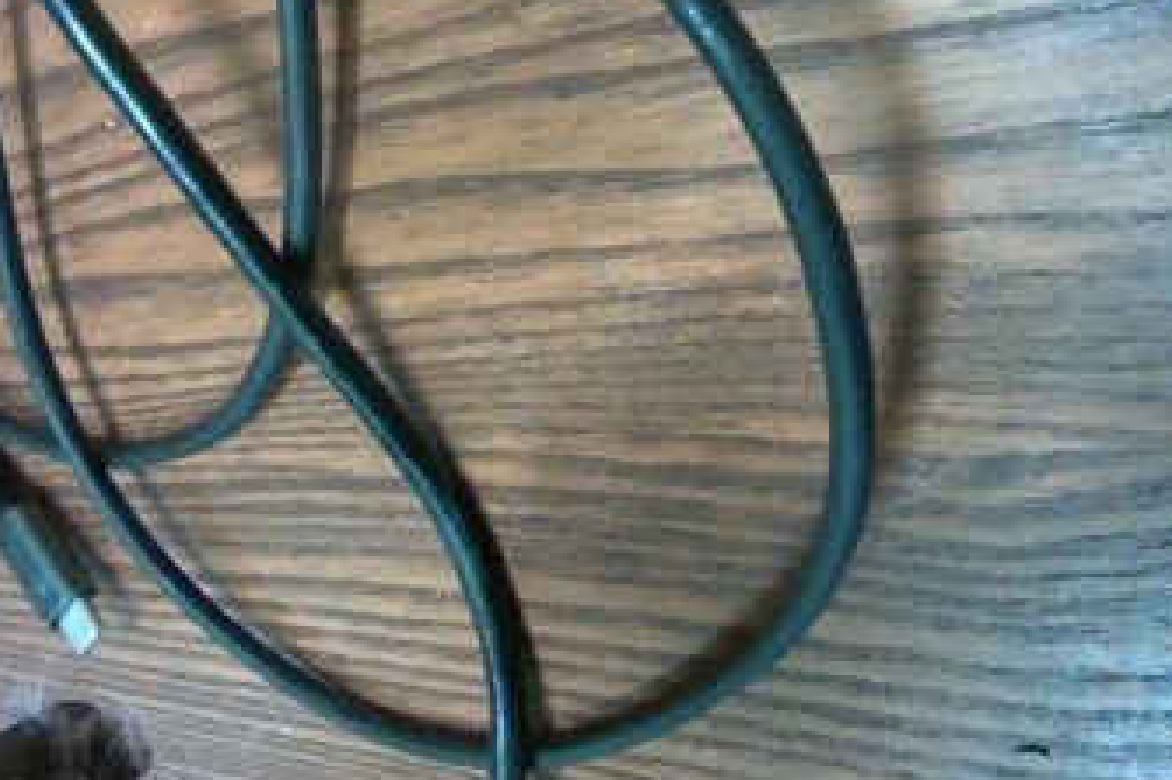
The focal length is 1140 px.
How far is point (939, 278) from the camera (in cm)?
10.3
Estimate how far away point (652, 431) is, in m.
0.126
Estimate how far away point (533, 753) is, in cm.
15.1
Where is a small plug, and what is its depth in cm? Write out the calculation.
Location: (29, 533)
Opposite edges: (15, 505), (94, 641)
Size in pixels = sqrt((94 - 15)**2 + (641 - 505)**2) = 157 px
Physical size ~ 2.7 cm
Distance from the camera = focal length * physical size / size in pixels = 1140 * 2.7 / 157 = 19.6 cm
